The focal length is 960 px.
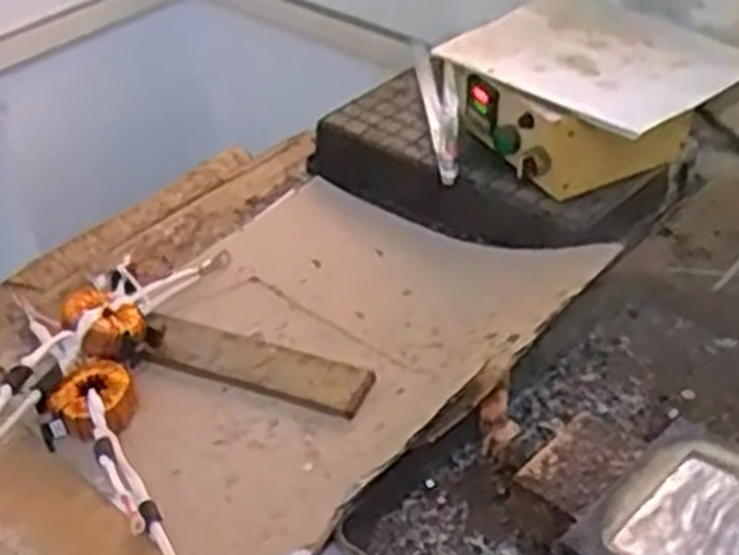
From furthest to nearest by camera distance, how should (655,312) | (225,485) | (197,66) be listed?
(197,66)
(655,312)
(225,485)

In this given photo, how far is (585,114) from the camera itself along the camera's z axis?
87.5 centimetres

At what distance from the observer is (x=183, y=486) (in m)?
0.760

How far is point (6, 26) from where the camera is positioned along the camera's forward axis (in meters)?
1.411

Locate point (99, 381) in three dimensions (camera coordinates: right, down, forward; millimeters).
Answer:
(-229, 88, 802)

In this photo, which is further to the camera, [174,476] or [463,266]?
[463,266]

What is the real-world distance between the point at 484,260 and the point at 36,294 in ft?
1.461

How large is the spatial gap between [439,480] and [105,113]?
38.85 inches

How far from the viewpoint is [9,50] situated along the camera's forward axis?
4.561 feet

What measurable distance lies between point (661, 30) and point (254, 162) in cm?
45.3

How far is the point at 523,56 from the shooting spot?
0.968 m

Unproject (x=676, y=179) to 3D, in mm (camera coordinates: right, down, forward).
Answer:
(314, -99, 1017)

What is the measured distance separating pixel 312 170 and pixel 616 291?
384mm

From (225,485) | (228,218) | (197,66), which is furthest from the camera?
(197,66)

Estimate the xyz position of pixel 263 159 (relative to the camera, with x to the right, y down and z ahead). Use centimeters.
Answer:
(-12.4, -13.6, 112.0)

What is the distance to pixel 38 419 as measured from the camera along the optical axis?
2.600 feet

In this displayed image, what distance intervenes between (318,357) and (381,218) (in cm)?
22.9

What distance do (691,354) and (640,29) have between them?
36.6 centimetres

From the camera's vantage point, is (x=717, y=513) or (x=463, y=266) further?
(x=463, y=266)

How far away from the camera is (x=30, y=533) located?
72.7 cm

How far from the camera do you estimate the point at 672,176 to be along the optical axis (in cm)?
101.2

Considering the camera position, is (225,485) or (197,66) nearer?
(225,485)

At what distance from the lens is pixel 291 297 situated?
94.4 cm
